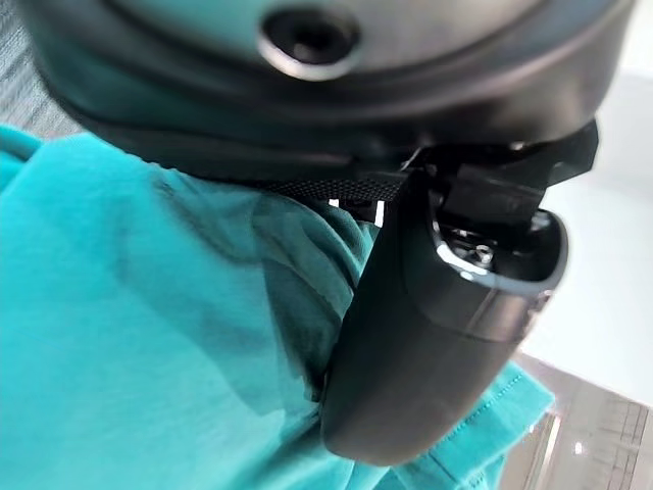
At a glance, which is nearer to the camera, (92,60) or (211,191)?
(92,60)

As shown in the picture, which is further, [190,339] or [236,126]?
[190,339]

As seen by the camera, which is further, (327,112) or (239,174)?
(239,174)

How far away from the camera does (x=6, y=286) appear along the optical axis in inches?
2.99

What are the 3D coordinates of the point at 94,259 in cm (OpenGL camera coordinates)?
(-6.8, -0.1, -8.5)

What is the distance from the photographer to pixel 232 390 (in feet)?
0.288

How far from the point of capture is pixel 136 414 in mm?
81

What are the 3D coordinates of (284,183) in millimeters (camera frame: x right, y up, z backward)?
(-16, 21, -87)

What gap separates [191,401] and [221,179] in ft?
0.205

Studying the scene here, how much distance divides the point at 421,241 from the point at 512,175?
2.6 cm

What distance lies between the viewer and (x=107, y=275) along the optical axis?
0.279 feet

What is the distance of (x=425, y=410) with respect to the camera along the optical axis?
3.25 inches

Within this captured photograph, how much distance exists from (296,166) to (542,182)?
56 millimetres

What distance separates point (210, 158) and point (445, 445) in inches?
4.61

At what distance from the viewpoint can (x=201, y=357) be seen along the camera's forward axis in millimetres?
87

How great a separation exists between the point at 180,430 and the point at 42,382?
35 mm

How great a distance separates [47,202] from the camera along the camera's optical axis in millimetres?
85

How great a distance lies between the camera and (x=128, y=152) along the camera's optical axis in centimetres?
7.3

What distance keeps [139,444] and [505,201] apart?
110mm

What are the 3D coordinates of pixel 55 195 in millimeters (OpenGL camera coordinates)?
(-80, 17, -86)

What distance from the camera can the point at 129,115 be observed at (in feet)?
0.207
